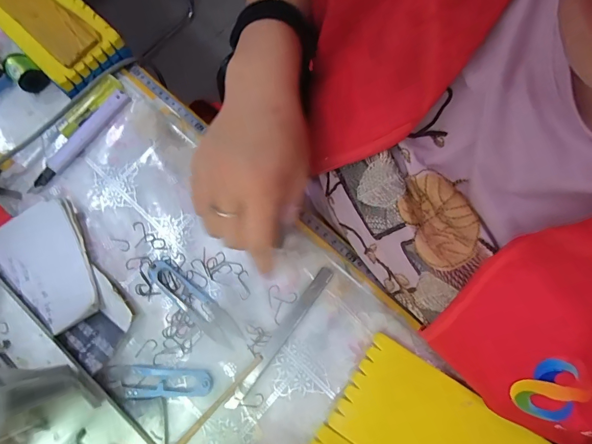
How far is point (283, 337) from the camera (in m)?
0.30
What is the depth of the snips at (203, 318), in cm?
31.4
